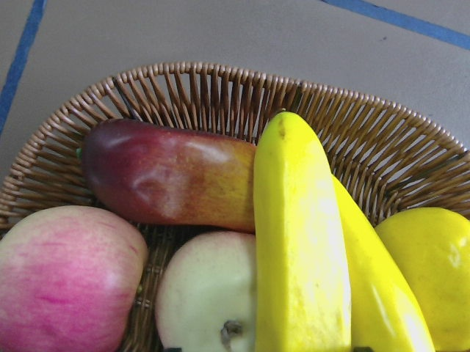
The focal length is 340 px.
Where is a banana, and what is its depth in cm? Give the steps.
Position in the image: (302, 276)
Endpoints: (255, 232), (341, 231)
Size in the image = √((341 − 255)² + (232 − 231)²) = 86 px
Actual size ≈ 3.8 cm
Distance from the camera = focal length × actual size / size in the image = 340 × 3.8 / 86 = 15.0 cm
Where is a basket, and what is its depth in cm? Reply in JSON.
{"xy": [397, 161], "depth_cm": 22.4}
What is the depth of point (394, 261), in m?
0.178
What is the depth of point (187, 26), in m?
0.244
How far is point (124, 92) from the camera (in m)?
0.200
